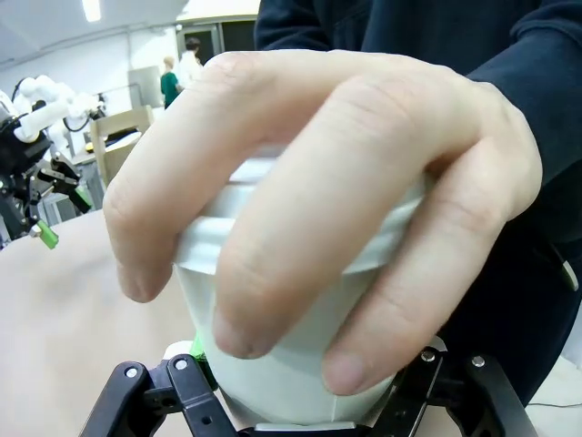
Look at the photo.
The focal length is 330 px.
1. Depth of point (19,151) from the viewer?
roughly 0.30 m
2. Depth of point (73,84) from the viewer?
roughly 4.52 m
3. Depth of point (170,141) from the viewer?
roughly 0.07 m
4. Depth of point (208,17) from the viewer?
roughly 5.25 m
